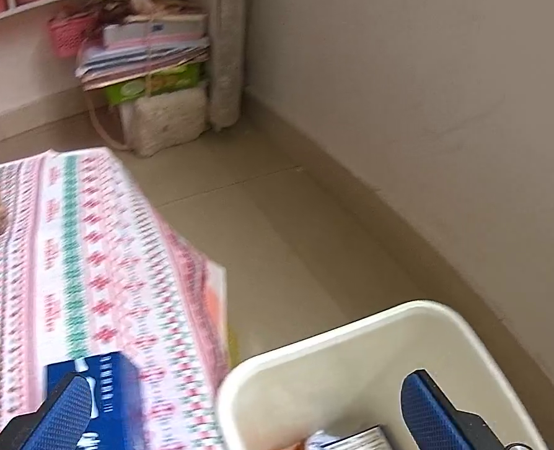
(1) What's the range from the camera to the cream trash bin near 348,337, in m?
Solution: Roughly 0.294 meters.
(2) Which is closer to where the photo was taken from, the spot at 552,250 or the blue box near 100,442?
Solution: The blue box near 100,442, it seems.
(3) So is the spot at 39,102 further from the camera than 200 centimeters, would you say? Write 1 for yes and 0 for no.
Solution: 0
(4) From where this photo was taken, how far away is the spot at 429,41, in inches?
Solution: Approximately 20.4 inches.
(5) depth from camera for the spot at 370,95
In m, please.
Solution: The depth is 0.673 meters.
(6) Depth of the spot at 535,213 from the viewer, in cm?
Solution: That's 44.1 centimeters.
